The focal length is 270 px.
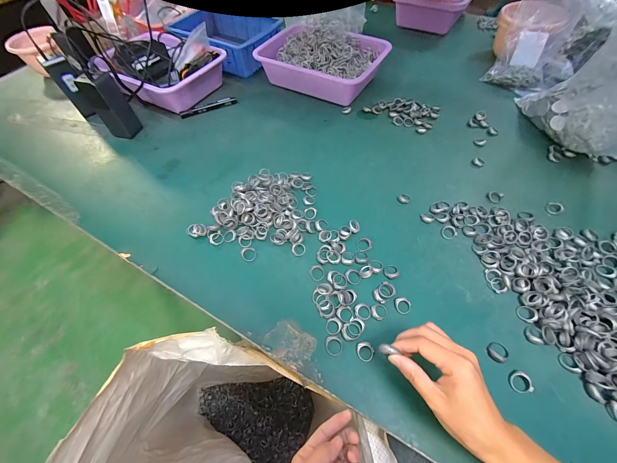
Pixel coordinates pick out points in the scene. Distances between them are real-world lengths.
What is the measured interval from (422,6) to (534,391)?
42.28 inches

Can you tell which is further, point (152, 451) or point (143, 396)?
point (152, 451)

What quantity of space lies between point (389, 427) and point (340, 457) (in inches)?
2.54

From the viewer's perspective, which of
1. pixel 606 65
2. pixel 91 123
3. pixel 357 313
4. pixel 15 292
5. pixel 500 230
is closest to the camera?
pixel 357 313

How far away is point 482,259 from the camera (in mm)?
417

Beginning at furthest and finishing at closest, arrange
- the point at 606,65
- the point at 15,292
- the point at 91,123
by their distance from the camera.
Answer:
the point at 15,292 > the point at 91,123 > the point at 606,65

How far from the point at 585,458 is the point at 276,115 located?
2.491ft

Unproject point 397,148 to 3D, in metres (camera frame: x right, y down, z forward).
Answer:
(0.193, -0.179, 0.581)

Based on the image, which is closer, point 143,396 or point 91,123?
point 143,396

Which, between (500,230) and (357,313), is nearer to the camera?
(357,313)

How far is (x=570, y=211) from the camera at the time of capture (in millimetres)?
468

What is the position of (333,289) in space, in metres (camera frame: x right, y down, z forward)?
(0.037, 0.085, 0.395)

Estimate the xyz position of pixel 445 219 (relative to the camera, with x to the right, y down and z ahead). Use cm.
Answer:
(23.8, -2.1, 46.3)

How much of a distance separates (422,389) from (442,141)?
51.4 cm

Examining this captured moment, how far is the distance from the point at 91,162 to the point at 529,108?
40.08 inches

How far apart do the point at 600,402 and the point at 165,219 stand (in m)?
0.67

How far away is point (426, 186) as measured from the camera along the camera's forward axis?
1.687 ft

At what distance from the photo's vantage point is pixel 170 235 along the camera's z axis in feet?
1.56

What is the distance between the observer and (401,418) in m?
0.31

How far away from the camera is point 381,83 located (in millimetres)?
721

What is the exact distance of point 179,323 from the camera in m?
1.17

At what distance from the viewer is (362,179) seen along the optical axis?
0.54m

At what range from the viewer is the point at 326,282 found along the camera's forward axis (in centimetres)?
40.7
